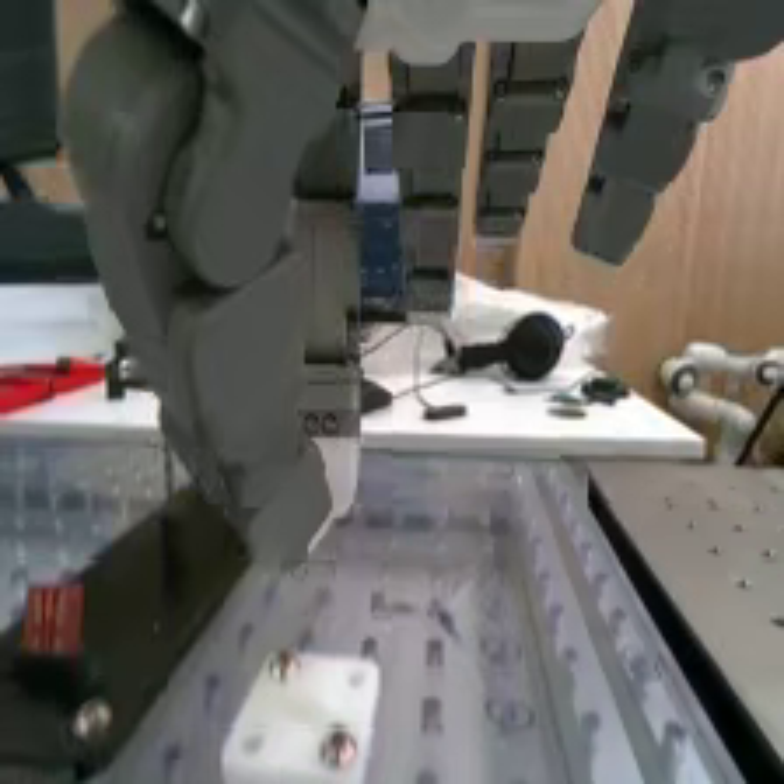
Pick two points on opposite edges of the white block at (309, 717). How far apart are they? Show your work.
Actual size ≈ 4.0 cm
Edges: (239, 717), (376, 717)
Size in the image = 376 − 239 = 137 px
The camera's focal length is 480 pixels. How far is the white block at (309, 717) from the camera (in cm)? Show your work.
Distance from the camera = focal length × actual size ÷ size in the image = 480 × 4.0 ÷ 137 = 14.0 cm
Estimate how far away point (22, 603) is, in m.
0.205
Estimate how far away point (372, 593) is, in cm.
21.0
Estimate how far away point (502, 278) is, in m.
2.461
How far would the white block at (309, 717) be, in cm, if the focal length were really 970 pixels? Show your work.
Distance from the camera = focal length × actual size ÷ size in the image = 970 × 4.0 ÷ 137 = 28.3 cm
